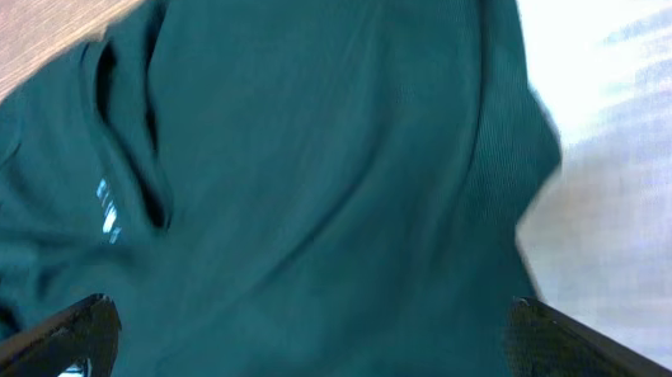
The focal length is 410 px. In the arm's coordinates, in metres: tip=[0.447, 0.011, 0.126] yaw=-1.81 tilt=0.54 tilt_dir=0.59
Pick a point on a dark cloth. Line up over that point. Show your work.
Dark cloth: at (261, 168)
Going straight down, the gripper lands at: (414, 218)
Error right in the image ~ -0.094 m
Error up in the image ~ 0.022 m
Image right, in the arm's axes = (cos(yaw), sin(yaw)) = (cos(-1.81), sin(-1.81)) = (-0.237, -0.972)
Image up, in the arm's axes = (-sin(yaw), cos(yaw)) = (0.972, -0.237)
Move = error right * image right + error up * image up = -0.094 * (-0.237, -0.972) + 0.022 * (0.972, -0.237) = (0.044, 0.086) m
Goal = tip + move = (0.447, 0.011) + (0.044, 0.086) = (0.491, 0.097) m
Distance to move = sqrt(0.044**2 + 0.086**2) = 0.097 m
Lined up before moving (within 0.02 m)? 0.097 >= 0.02, so no
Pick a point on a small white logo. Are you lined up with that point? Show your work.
Small white logo: at (112, 230)
Going straight down, the gripper lands at: (414, 218)
Error right in the image ~ -0.219 m
Error up in the image ~ -0.028 m
Image right, in the arm's axes = (cos(yaw), sin(yaw)) = (cos(-1.81), sin(-1.81)) = (-0.237, -0.972)
Image up, in the arm's axes = (-sin(yaw), cos(yaw)) = (0.972, -0.237)
Move = error right * image right + error up * image up = -0.219 * (-0.237, -0.972) + (-0.028) * (0.972, -0.237) = (0.025, 0.220) m
Goal = tip + move = (0.447, 0.011) + (0.025, 0.220) = (0.472, 0.231) m
Distance to move = sqrt(0.025**2 + 0.220**2) = 0.221 m
Lined up (within 0.02 m)? 0.221 >= 0.02, so no
